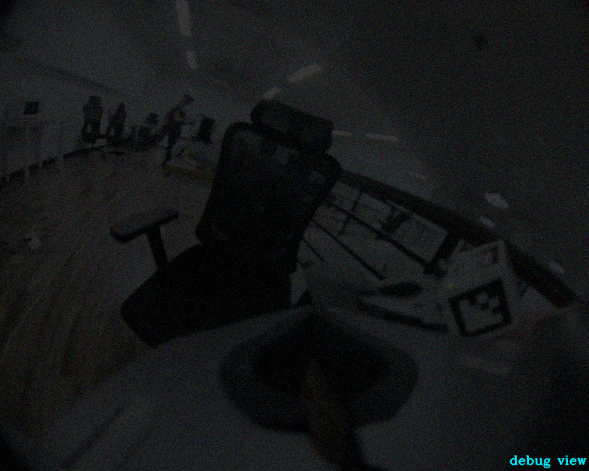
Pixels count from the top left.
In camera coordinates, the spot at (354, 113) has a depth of 12.3 feet.
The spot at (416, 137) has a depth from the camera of 6.7 feet.
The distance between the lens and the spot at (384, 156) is 15.1 feet.
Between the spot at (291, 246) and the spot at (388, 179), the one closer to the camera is the spot at (291, 246).
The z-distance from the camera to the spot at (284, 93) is 13.6 feet.
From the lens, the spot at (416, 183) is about 13.4 feet away.
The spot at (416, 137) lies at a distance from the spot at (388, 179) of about 8.8 feet.
